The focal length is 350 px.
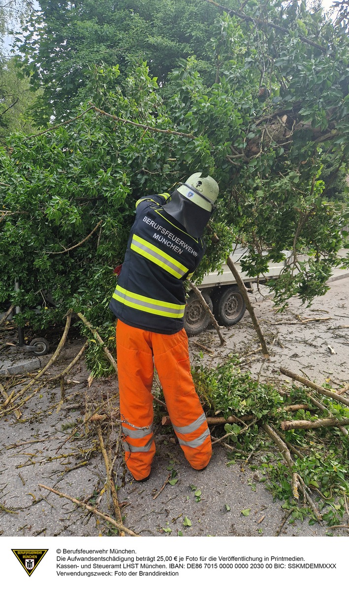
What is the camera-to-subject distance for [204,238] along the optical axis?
146 inches

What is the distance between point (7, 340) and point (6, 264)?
1.72 m

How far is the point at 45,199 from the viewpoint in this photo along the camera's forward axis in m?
3.77

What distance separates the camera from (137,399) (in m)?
2.63

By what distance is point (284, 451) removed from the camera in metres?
2.74

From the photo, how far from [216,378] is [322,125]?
2.38 metres

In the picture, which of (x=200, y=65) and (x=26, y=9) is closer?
(x=200, y=65)

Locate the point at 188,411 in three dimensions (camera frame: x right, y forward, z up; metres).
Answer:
(0.11, 2.67, -0.88)

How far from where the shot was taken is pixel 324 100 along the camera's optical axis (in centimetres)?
223

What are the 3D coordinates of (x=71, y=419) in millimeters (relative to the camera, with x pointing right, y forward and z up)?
(-1051, 3625, -1270)

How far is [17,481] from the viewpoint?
2.78 meters

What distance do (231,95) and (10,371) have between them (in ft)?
13.4

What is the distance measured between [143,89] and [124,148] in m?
0.69

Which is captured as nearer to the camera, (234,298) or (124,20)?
(234,298)

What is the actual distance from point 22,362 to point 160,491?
293 centimetres

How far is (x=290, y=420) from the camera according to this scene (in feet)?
10.6

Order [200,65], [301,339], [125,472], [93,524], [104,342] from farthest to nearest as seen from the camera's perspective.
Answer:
[200,65], [301,339], [104,342], [125,472], [93,524]

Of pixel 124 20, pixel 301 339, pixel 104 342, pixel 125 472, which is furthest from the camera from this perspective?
pixel 124 20

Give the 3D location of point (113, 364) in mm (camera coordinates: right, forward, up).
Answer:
(-601, 3523, -687)

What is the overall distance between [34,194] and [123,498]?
298cm

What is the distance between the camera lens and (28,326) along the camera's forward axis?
19.2 ft

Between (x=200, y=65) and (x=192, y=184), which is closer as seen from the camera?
(x=192, y=184)

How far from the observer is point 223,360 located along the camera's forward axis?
17.1 feet
